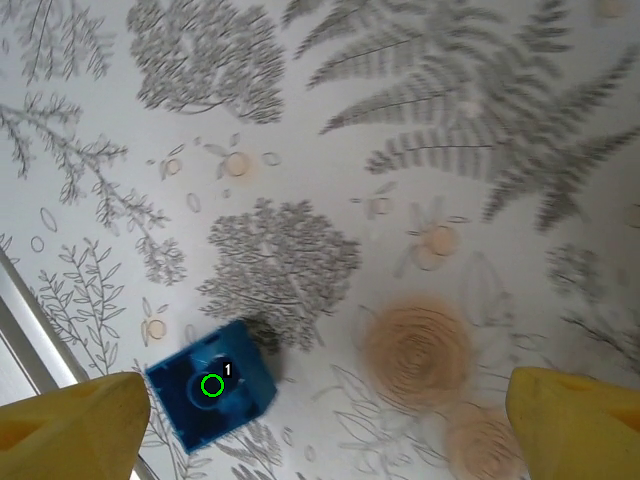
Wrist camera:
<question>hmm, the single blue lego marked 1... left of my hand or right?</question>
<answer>left</answer>
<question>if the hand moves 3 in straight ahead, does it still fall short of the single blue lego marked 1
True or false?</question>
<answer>false</answer>
